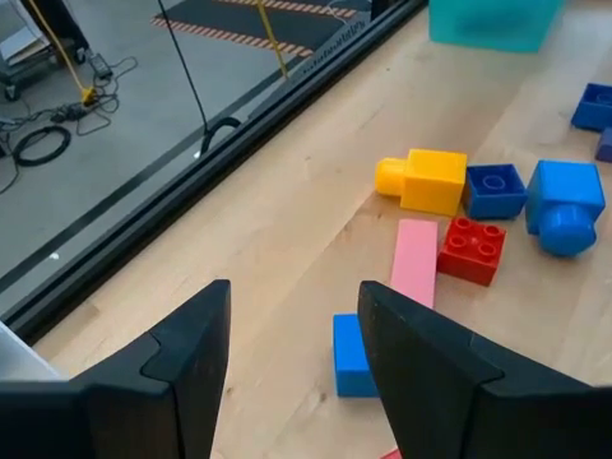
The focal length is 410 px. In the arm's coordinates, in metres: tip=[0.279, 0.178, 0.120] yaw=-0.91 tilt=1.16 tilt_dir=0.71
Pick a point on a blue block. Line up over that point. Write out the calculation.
Blue block: at (352, 357)
Where the gripper would land: below the image
Error right in the image: about 0.024 m
Error up in the image: about 0.036 m
Image right, in the arm's axes = (cos(yaw), sin(yaw)) = (cos(-0.91), sin(-0.91)) = (0.614, -0.790)
Image up, in the arm's axes = (-sin(yaw), cos(yaw)) = (0.790, 0.614)
Move = error right * image right + error up * image up = 0.024 * (0.614, -0.790) + 0.036 * (0.790, 0.614) = (0.043, 0.003) m
New position = tip + move = (0.279, 0.178) + (0.043, 0.003) = (0.322, 0.181) m
Length of the move = sqrt(0.043^2 + 0.003^2) = 0.043 m
Already lined up (within 0.02 m)? 0.043 >= 0.02, so no
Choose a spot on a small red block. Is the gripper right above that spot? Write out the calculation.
Small red block: at (471, 249)
Where the gripper would land: below the image
Error right in the image: about 0.105 m
Error up in the image: about 0.104 m
Image right, in the arm's axes = (cos(yaw), sin(yaw)) = (cos(-0.91), sin(-0.91)) = (0.614, -0.790)
Image up, in the arm's axes = (-sin(yaw), cos(yaw)) = (0.790, 0.614)
Move = error right * image right + error up * image up = 0.105 * (0.614, -0.790) + 0.104 * (0.790, 0.614) = (0.147, -0.019) m
New position = tip + move = (0.279, 0.178) + (0.147, -0.019) = (0.426, 0.159) m
Length of the move = sqrt(0.147^2 + (-0.019)^2) = 0.148 m
Lined up (within 0.02 m)? 0.148 >= 0.02, so no
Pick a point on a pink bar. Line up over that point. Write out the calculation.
Pink bar: at (415, 260)
Where the gripper would land: below the image
Error right in the image: about 0.072 m
Error up in the image: about 0.102 m
Image right, in the arm's axes = (cos(yaw), sin(yaw)) = (cos(-0.91), sin(-0.91)) = (0.614, -0.790)
Image up, in the arm's axes = (-sin(yaw), cos(yaw)) = (0.790, 0.614)
Move = error right * image right + error up * image up = 0.072 * (0.614, -0.790) + 0.102 * (0.790, 0.614) = (0.125, 0.006) m
New position = tip + move = (0.279, 0.178) + (0.125, 0.006) = (0.404, 0.184) m
Length of the move = sqrt(0.125^2 + 0.006^2) = 0.125 m
Already lined up (within 0.02 m)? 0.125 >= 0.02, so no
